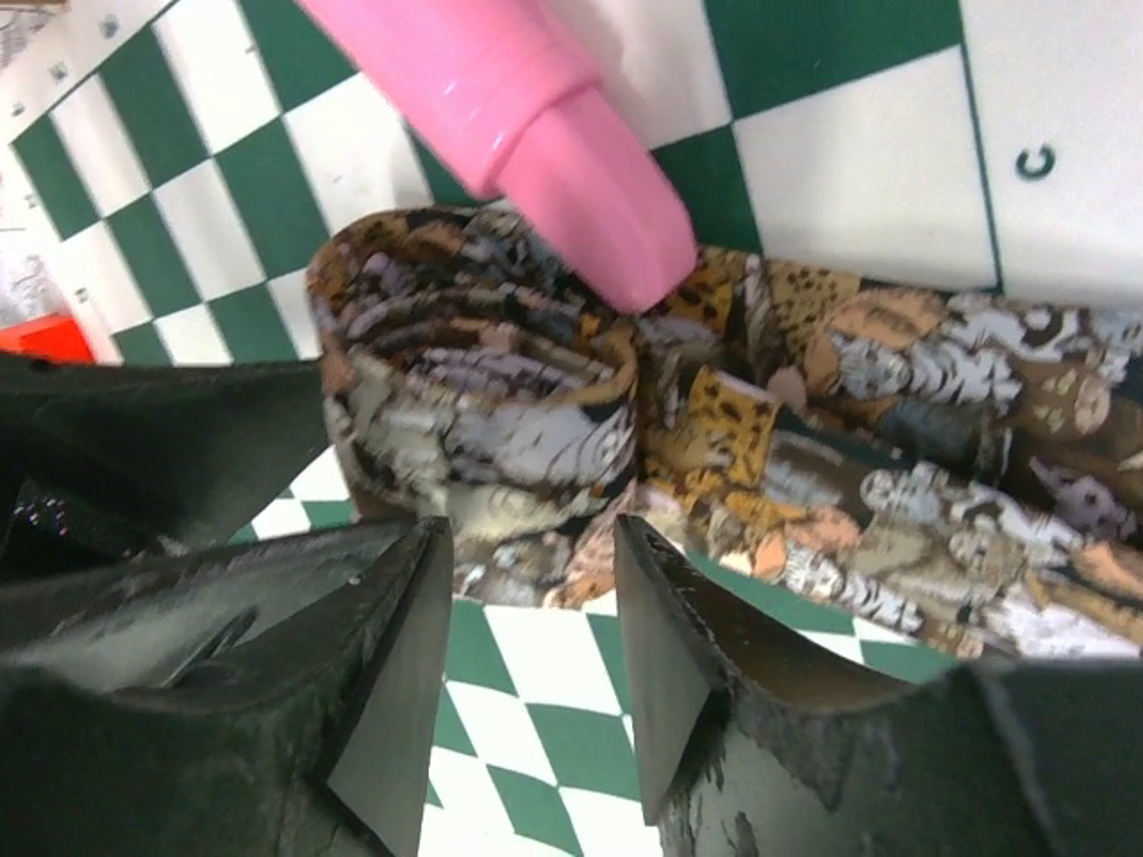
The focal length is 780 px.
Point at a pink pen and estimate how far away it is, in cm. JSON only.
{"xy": [483, 70], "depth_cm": 12.7}
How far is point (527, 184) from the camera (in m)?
0.134
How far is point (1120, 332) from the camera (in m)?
0.112
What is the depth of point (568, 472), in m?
0.143
